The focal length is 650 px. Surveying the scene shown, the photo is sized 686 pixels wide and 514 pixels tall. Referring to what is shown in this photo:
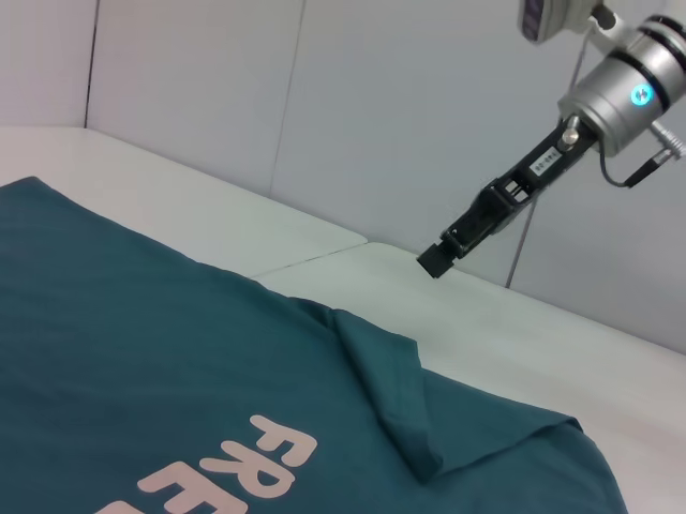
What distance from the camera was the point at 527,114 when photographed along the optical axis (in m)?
0.791

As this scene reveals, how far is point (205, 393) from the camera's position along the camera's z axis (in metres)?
0.433

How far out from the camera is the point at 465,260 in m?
0.855

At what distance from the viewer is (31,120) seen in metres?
1.053

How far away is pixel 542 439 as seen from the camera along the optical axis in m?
0.472

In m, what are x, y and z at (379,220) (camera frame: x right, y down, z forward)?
(0.062, -0.058, 0.910)

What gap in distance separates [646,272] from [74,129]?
0.905 metres

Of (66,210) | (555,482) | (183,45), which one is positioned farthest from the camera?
(183,45)

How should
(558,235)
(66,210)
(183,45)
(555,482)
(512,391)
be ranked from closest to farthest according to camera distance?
(555,482)
(512,391)
(66,210)
(558,235)
(183,45)

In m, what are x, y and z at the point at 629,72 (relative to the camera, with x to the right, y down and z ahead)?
(0.204, -0.132, 0.458)

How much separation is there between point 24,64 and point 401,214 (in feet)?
2.054

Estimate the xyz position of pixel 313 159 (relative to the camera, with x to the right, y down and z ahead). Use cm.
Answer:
(-3.2, -14.9, 94.6)

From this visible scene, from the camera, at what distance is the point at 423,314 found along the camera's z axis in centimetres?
67.8

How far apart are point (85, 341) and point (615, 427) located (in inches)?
16.50

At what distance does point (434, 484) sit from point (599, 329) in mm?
453

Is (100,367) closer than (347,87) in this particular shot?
Yes

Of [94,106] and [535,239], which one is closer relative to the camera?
[535,239]

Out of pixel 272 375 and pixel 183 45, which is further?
pixel 183 45

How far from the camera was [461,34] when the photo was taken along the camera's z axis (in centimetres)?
81.4

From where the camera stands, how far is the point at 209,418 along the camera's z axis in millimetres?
407

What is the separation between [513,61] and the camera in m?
0.789

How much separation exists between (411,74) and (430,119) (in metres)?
0.064

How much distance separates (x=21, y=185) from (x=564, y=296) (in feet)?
2.107
